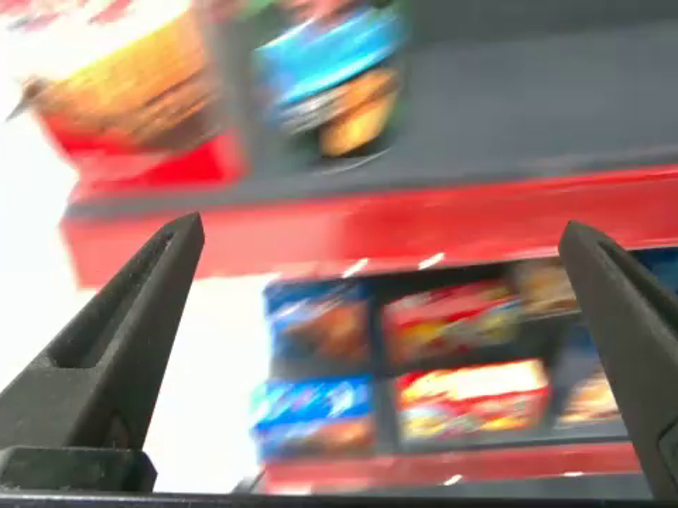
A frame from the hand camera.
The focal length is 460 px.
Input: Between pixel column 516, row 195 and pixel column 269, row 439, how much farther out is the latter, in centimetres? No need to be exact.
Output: 26
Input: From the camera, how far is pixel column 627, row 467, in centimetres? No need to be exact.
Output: 50
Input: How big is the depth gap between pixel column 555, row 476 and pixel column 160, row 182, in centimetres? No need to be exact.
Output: 28
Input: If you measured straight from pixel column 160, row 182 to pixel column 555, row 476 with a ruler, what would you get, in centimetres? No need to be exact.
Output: 53
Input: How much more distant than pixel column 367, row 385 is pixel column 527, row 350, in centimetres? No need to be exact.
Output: 9
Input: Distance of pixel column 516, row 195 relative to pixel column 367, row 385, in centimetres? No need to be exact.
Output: 31
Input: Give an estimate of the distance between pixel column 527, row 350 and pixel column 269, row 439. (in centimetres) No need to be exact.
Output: 32
